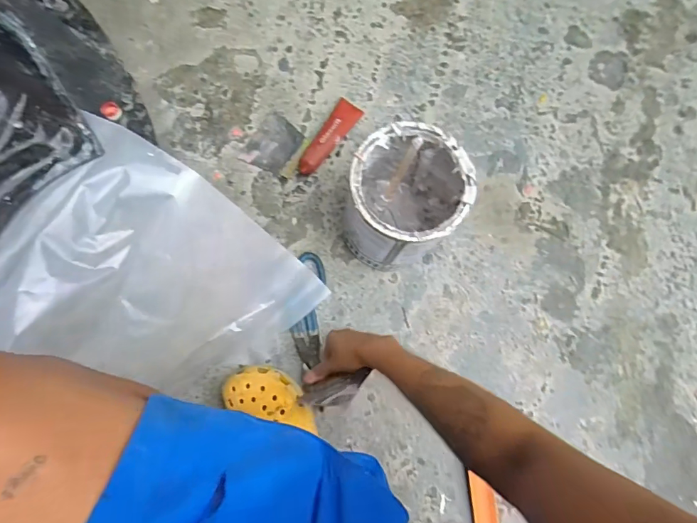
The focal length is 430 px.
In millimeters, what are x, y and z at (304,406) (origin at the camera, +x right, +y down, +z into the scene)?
(-65, 216, 637)

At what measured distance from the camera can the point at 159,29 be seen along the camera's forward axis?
30.87 inches

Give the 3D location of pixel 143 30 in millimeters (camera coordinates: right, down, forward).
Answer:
(-376, -425, 782)

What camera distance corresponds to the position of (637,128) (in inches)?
31.48

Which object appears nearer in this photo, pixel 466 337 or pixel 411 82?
pixel 466 337

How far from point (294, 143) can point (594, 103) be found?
1.868ft

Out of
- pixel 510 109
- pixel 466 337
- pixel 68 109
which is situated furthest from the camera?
pixel 510 109

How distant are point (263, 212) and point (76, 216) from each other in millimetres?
313

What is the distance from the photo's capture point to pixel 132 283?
1.696 ft

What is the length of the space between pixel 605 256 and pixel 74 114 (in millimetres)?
825

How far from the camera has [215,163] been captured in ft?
2.45

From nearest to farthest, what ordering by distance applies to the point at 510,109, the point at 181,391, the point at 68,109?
the point at 68,109, the point at 181,391, the point at 510,109

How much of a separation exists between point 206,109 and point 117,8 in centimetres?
25.7

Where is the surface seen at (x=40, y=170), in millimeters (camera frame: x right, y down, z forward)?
(-340, -100, 470)

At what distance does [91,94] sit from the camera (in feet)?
1.61

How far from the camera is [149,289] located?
525 mm

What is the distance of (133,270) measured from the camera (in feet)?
1.69

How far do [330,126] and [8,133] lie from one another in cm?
45.2

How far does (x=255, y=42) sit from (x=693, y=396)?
992mm

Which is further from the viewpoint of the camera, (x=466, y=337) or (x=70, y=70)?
(x=466, y=337)

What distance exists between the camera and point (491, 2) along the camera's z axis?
2.739ft

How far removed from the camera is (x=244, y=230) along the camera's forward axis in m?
0.58

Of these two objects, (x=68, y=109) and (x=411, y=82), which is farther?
(x=411, y=82)
